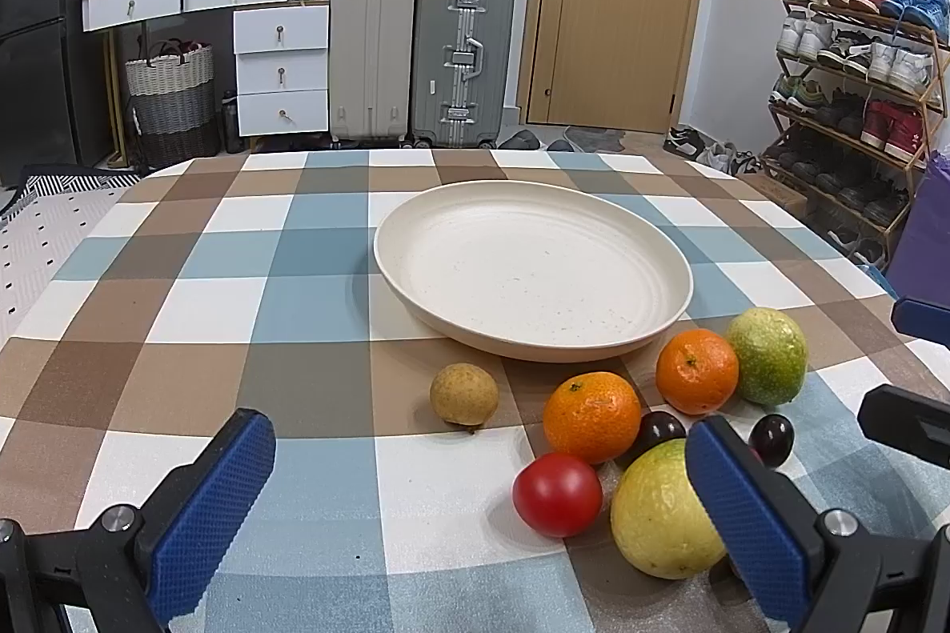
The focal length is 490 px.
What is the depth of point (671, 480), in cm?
13.5
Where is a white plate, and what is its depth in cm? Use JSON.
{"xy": [521, 270], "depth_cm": 30.2}
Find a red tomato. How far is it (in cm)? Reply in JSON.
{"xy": [556, 494], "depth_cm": 14.8}
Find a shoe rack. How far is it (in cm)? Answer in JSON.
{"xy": [854, 18], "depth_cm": 129.0}
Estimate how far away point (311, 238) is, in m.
0.322
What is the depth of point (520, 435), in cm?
19.8
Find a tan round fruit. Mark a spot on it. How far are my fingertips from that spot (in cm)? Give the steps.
Where the fingertips would meet: pixel (479, 402), depth ≈ 13.1 cm
Tan round fruit: pixel (462, 393), depth ≈ 18.9 cm
Forward = object depth - fingertip depth = 18.9 - 13.1 = 5.8 cm
Right of the fingertips ≈ -0.7 cm
Down from the fingertips ≈ 1.2 cm
Total distance = sqrt(forward^2 + right^2 + down^2) = sqrt(5.8^2 + (-0.7)^2 + 1.2^2) = 6.0 cm
